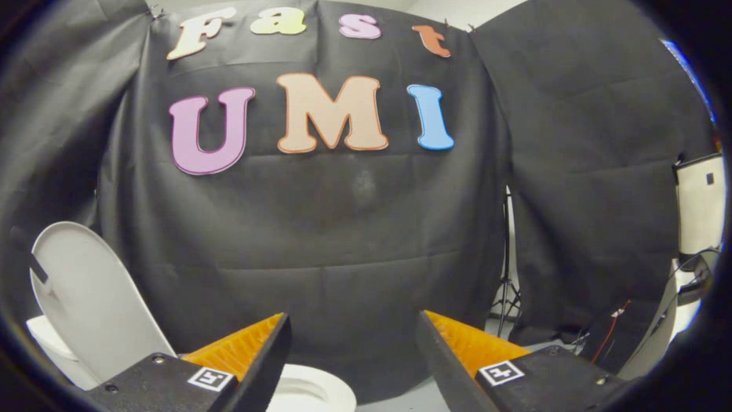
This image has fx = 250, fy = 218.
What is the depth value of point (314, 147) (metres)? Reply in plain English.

Somewhere near 0.689 m.

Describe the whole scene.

Dark fabric hangs across most of the view, with two rows of colourful letters attached near the top. Two black gripper fingers with orange inner parts reach in from the bottom, each with a black and white square marker nearby. A rounded pale panel stands at the lower left, and a white rounded rim shows between the fingers.

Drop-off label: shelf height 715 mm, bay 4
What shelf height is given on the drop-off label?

715 mm

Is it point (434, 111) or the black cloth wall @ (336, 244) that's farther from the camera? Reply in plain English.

Probably point (434, 111).

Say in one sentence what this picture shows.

A wide-angle view past two gripper fingers shows a black cloth backdrop with colourful letters on it and some pale objects below.

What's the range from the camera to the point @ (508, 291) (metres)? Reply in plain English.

It's roughly 0.974 m from the lens.

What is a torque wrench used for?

It is used to tighten a bolt or nut to a set torque.

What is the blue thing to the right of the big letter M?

It is a blue letter I.

